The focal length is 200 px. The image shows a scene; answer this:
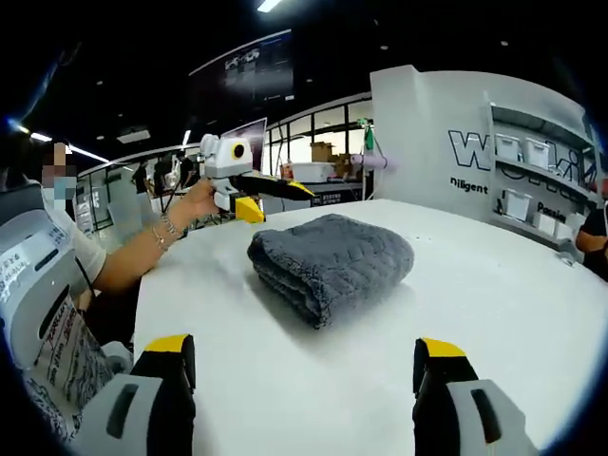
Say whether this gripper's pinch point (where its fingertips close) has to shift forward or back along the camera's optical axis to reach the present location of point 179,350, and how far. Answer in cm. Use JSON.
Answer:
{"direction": "back", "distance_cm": 5.0}

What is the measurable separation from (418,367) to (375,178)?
111.37 inches

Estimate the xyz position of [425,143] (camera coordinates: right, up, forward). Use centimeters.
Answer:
(153.0, 129.1, 197.3)

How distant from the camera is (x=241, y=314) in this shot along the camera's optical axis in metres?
0.23

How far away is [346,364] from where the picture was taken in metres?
0.16

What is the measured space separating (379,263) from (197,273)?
30.1 cm

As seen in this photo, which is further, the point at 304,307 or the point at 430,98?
the point at 430,98

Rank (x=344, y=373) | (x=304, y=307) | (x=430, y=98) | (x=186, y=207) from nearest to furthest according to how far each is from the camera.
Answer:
(x=344, y=373) < (x=304, y=307) < (x=186, y=207) < (x=430, y=98)

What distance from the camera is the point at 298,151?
4.80 meters

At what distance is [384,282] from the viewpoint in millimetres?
197

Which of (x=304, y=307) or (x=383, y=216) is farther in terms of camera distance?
(x=383, y=216)

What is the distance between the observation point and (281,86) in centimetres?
53.0

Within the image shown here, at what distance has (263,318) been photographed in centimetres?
22.2

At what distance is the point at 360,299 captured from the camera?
178 mm

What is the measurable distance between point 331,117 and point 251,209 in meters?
4.41

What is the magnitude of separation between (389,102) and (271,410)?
3076mm

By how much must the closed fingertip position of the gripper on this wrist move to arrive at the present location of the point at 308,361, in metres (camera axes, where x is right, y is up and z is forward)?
(-0.008, -0.054, 0.037)

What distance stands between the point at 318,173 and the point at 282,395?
2.26 metres

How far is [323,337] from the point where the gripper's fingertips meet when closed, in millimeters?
79

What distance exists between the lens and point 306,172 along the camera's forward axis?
88.20 inches

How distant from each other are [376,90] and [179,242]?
3.04 meters

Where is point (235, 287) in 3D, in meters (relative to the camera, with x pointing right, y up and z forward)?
(-0.105, -0.064, 0.285)

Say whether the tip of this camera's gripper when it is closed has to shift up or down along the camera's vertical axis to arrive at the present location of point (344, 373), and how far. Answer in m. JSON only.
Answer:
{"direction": "down", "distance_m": 0.059}

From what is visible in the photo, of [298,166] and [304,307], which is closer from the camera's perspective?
[304,307]

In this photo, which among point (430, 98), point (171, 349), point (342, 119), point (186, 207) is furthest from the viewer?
point (342, 119)

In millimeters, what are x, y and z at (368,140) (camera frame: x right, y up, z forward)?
(781, 1301, 2144)

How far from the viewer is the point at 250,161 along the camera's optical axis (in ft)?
1.06
